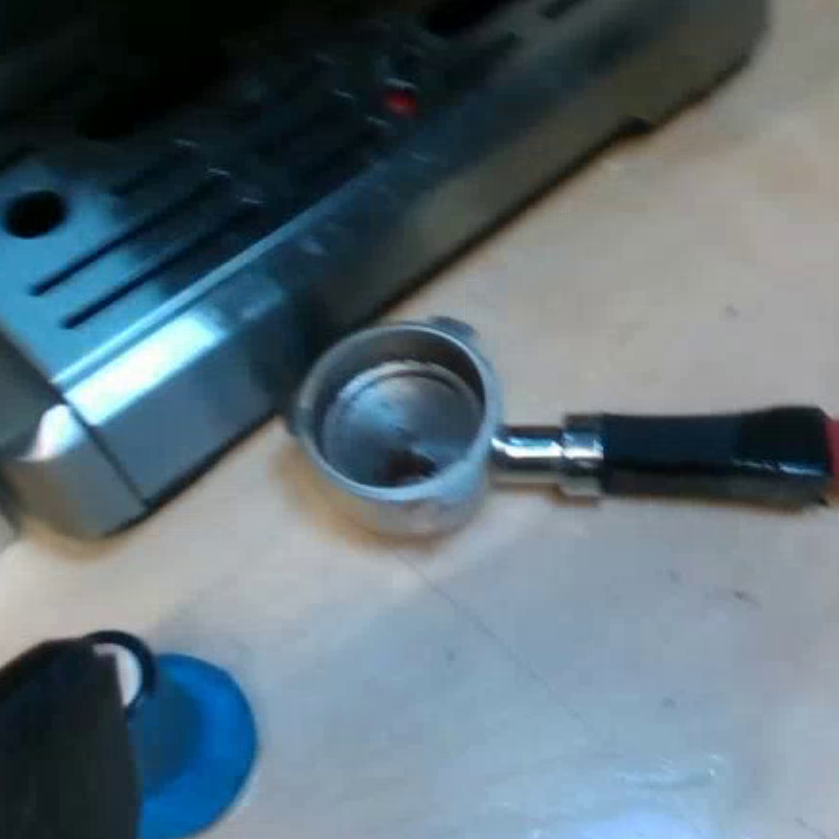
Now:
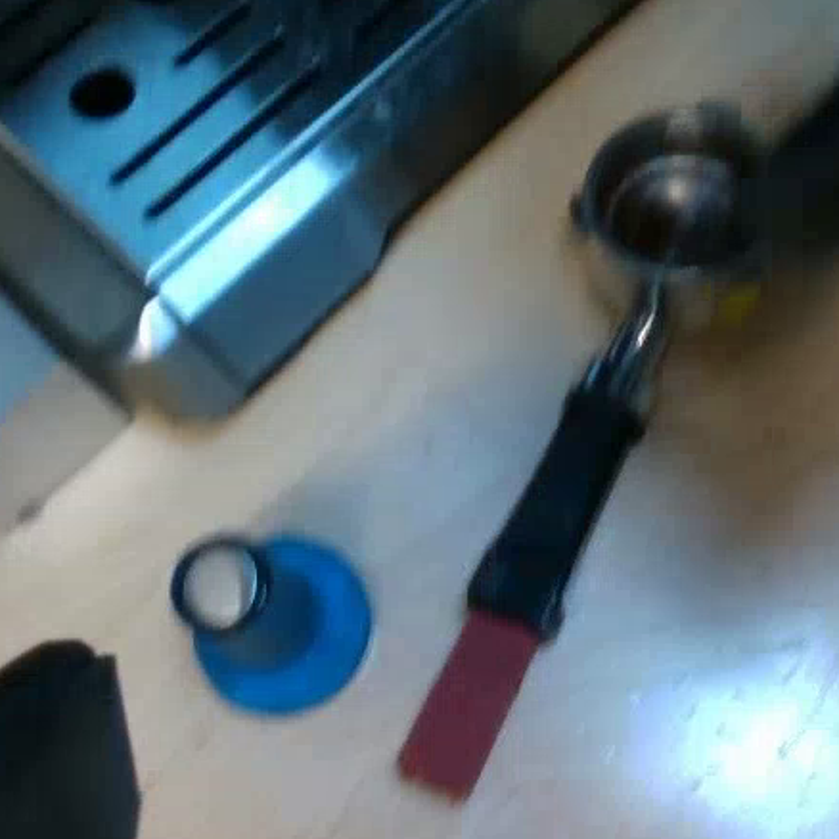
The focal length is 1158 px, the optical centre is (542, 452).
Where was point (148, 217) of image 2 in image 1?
[63, 326]
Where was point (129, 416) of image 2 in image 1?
[16, 532]
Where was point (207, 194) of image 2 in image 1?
[129, 306]
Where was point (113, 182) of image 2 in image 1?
[33, 293]
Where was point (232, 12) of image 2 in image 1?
[171, 152]
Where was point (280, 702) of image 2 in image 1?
[149, 831]
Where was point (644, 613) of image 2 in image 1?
[545, 748]
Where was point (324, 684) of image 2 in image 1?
[200, 813]
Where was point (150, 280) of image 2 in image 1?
[57, 384]
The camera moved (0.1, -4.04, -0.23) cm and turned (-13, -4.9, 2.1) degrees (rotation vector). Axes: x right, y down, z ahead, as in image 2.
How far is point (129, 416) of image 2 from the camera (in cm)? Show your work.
In image 1: (16, 532)
Lens distortion: small
Without the rotation = (16, 532) rotated by (13, 4.9, -2.1) degrees = (126, 286)
Shift in y = 286 − 416 = -130 px
Pixels from centre = 286 − 452 = -166 px
Depth = (focal length × move down − pixels from centre × move ahead) / shift = (1158 × (-4.04) − (-166) × (-0.23)) / (-130) = (-4678.32 − 38.18) / (-130) = -4716.5 / (-130) = 36.3 cm
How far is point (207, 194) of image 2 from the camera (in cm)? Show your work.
In image 1: (129, 306)
Lens distortion: small
Without the rotation = (129, 306) rotated by (13, 4.9, -2.1) degrees = (209, 49)
Shift in y = 49 − 194 = -145 px
Pixels from centre = 49 − 452 = -403 px
Depth = (focal length × move down − pixels from centre × move ahead) / shift = (1158 × (-4.04) − (-403) × (-0.23)) / (-145) = (-4678.32 − 92.69) / (-145) = -4771.01 / (-145) = 32.9 cm
